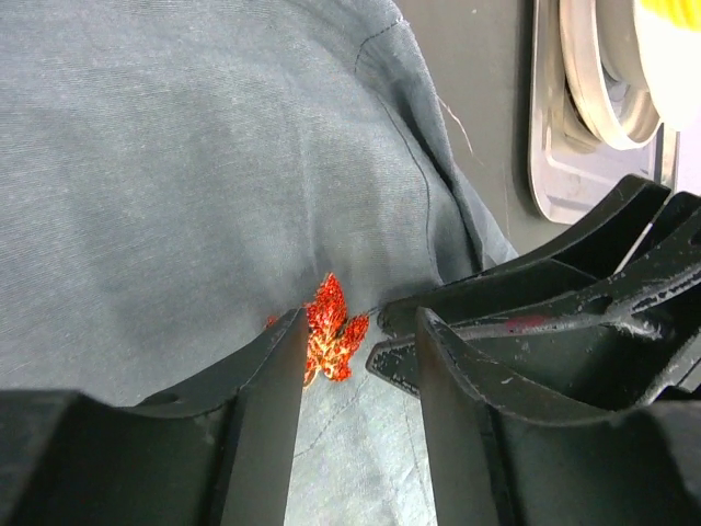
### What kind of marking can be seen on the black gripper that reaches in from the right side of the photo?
The black gripper bears pale scuff marks and a reddish smudge.

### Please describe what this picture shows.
The picture shows dark gripper fingers at the bottom edge and another black gripper at the right, both near a small red-orange and gold object on a piece of grey-blue cloth, with a metal tray holding pale round items in the upper right corner.

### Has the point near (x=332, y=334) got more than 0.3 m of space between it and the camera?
no

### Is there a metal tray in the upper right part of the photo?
Yes, a metal tray is visible in the upper right part of the photo.

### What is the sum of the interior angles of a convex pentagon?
The interior angles of a convex pentagon add up to 540 degrees.

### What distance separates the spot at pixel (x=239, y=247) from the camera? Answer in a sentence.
The camera is separated from the spot at pixel (x=239, y=247) by 0.144 m.

